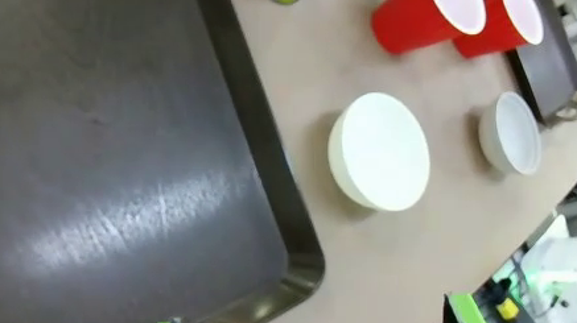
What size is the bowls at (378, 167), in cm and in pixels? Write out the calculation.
Actual span: about 11.4 cm
Opposite edges: (378, 92), (378, 210)
Span in the image = 210 - 92 = 118 px
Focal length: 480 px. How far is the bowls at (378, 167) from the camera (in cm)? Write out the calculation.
Depth = focal length * actual span / span in the image = 480 * 11.4 / 118 = 46.4 cm
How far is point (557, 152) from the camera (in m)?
0.73
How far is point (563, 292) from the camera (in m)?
0.84
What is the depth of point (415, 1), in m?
0.47
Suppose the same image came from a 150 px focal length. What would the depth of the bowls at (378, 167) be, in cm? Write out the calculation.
Depth = focal length * actual span / span in the image = 150 * 11.4 / 118 = 14.5 cm
